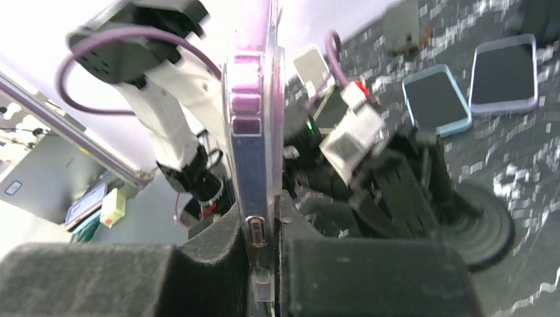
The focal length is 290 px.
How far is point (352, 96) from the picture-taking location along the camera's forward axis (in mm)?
257

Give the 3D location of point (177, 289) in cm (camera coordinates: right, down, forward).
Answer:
(-1.1, 1.4, 3.1)

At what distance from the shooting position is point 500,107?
383mm

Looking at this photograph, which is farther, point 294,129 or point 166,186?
point 166,186

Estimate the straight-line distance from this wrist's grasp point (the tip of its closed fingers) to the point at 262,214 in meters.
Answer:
0.064

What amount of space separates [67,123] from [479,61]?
90.6cm

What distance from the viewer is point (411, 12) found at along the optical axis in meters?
0.567

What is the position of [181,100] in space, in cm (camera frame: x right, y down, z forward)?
(-11.2, -6.9, 32.3)

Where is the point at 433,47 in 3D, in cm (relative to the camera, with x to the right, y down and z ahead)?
(29.9, -22.2, 55.4)

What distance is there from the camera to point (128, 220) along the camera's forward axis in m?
0.759

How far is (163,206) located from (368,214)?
1.930 ft

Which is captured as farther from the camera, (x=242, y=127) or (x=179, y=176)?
(x=179, y=176)

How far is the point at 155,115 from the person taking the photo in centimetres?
39.0

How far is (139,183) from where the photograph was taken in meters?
0.851

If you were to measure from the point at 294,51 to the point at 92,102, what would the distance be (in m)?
0.548

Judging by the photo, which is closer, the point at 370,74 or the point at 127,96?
the point at 127,96

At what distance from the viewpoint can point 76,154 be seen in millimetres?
923

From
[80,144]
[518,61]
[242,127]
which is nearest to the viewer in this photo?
[242,127]

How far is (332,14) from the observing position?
77.7 centimetres

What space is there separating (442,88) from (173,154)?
44.7 cm

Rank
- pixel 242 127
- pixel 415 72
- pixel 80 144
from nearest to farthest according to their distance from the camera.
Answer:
pixel 242 127, pixel 415 72, pixel 80 144

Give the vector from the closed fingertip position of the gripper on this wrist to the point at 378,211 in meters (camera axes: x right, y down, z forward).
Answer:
(0.096, 0.027, 0.108)

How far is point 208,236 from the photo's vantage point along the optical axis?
0.085 meters

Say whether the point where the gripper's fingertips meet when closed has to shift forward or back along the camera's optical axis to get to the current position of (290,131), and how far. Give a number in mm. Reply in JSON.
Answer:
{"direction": "forward", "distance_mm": 157}

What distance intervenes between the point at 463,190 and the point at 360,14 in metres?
0.637

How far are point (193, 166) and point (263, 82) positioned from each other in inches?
18.69

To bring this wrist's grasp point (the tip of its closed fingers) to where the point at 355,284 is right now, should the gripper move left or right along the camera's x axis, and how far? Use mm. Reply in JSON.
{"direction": "right", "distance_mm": 16}
